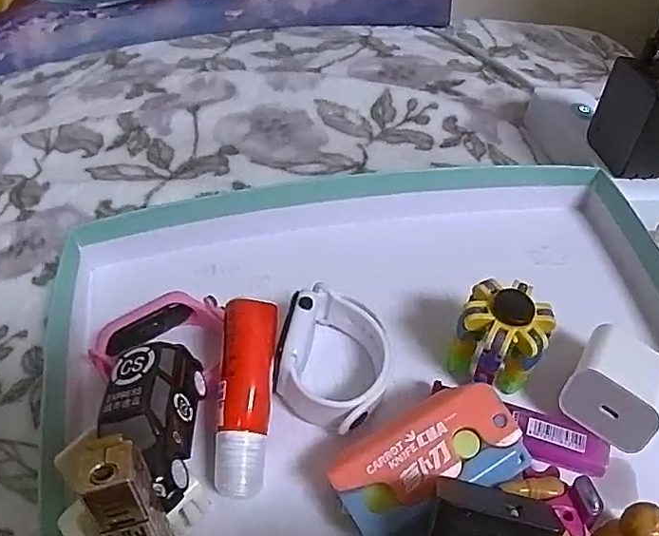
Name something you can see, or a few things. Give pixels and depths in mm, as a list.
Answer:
- black adapter (645, 116): 279 mm
- orange box (426, 453): 197 mm
- red glue stick (246, 387): 212 mm
- black toy car (146, 396): 186 mm
- white watch (331, 358): 256 mm
- white charger cube (616, 387): 208 mm

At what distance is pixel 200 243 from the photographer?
306 mm

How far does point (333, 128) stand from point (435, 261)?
5.24 inches

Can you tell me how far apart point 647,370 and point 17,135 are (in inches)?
17.28

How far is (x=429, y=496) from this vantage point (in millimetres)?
189

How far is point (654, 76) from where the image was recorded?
0.275 metres

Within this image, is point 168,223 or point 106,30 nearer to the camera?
point 168,223

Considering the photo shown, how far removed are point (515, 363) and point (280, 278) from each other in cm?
12.1

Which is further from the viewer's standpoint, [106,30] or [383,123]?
[106,30]

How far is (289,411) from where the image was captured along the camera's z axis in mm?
238

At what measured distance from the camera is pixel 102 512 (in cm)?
13.9

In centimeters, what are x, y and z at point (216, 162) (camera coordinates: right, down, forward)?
(-6.9, -6.8, 35.9)

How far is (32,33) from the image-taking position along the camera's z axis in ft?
1.533

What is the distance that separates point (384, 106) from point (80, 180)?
205 mm

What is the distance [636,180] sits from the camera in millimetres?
318

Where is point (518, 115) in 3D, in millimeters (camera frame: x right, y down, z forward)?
(134, -118, 404)

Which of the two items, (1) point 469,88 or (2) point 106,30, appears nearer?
(1) point 469,88

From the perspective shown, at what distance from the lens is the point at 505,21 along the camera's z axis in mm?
529
